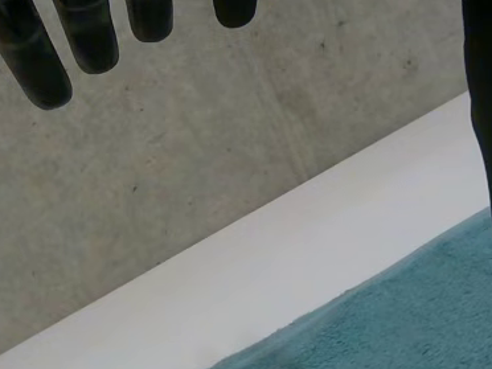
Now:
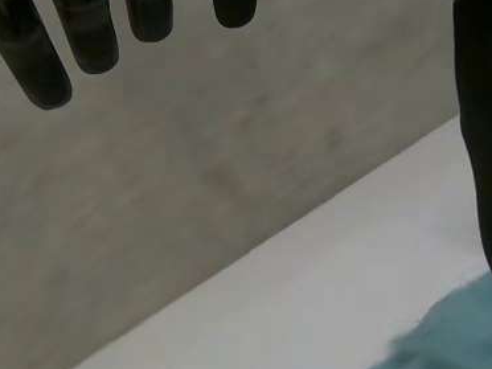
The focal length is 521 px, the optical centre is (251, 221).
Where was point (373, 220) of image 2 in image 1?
[446, 146]
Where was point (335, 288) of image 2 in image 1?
[406, 205]
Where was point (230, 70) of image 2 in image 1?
out of view
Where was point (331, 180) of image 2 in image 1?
[403, 110]
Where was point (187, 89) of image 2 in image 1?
[267, 9]
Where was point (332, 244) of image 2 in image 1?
[403, 167]
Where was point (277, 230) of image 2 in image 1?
[345, 156]
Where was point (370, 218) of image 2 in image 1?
[443, 145]
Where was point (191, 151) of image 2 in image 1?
[267, 72]
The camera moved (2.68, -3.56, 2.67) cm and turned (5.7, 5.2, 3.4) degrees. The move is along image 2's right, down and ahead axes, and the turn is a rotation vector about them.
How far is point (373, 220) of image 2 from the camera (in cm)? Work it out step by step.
Same point in image 1: (446, 146)
Lens distortion: small
Corrected for the turn = (446, 146) rotated by (-5.7, -5.2, -3.4) degrees = (389, 190)
Parallax in y = 190 − 220 = -30 px
Pixels from centre = 190 − 221 = -31 px
Depth = (focal length × move down − pixels from centre × move ahead) / parallax = (521 × (-3.56) − (-31) × 2.67) / (-30) = (-1854.76 − (-82.77)) / (-30) = -1771.99 / (-30) = 59.1 cm
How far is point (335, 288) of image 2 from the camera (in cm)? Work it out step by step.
Same point in image 1: (406, 205)
Lens distortion: small
Corrected for the turn = (406, 205) rotated by (-5.7, -5.2, -3.4) degrees = (356, 249)
Parallax in y = 249 − 288 = -39 px
Pixels from centre = 249 − 221 = 28 px
Depth = (focal length × move down − pixels from centre × move ahead) / parallax = (521 × (-3.56) − 28 × 2.67) / (-39) = (-1854.76 − 74.76) / (-39) = -1929.52 / (-39) = 49.5 cm
